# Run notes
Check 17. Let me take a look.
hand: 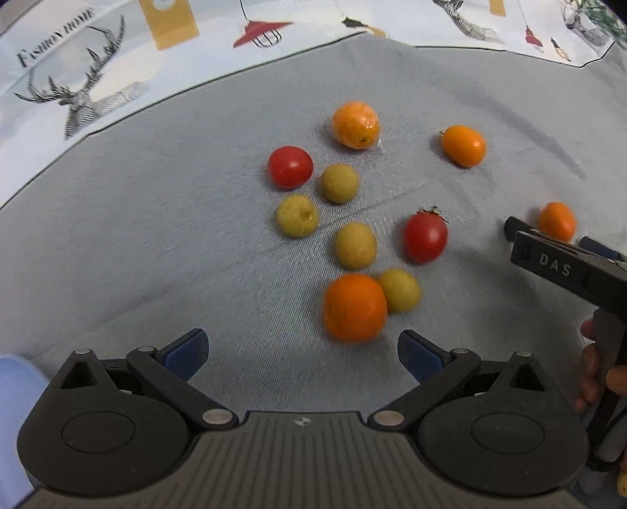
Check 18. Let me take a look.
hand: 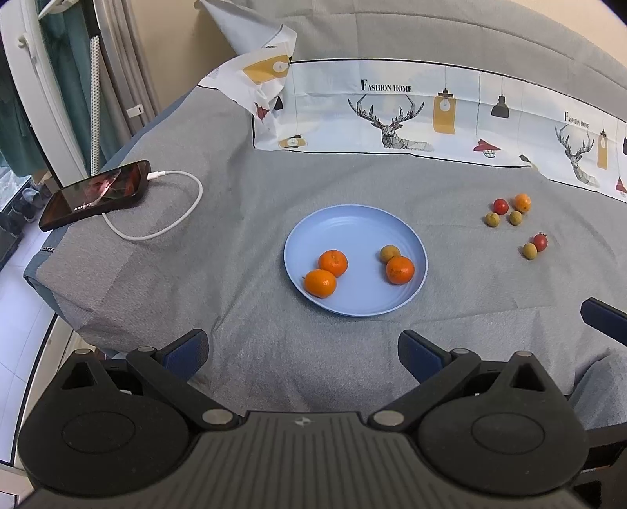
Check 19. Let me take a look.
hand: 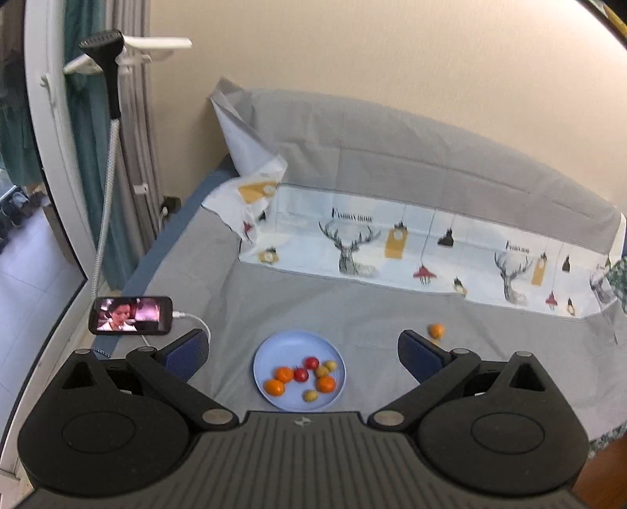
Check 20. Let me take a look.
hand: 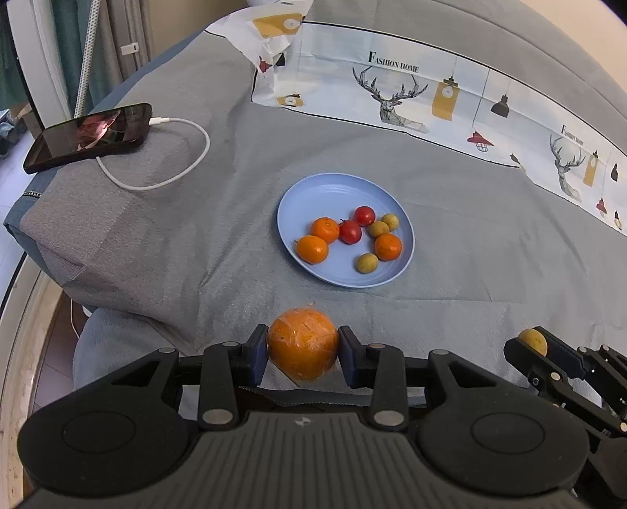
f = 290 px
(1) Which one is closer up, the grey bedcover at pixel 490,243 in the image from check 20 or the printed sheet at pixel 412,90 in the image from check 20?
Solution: Closer: the grey bedcover
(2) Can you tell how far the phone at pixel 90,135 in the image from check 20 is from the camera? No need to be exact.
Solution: 226 mm from the camera.
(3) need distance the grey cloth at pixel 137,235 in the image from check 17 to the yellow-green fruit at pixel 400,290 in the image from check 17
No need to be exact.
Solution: That's roughly 184 mm.
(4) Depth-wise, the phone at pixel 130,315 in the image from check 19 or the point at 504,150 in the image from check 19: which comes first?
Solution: That's the phone at pixel 130,315 in the image from check 19.
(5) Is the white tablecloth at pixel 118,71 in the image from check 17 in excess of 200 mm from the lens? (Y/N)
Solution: Y
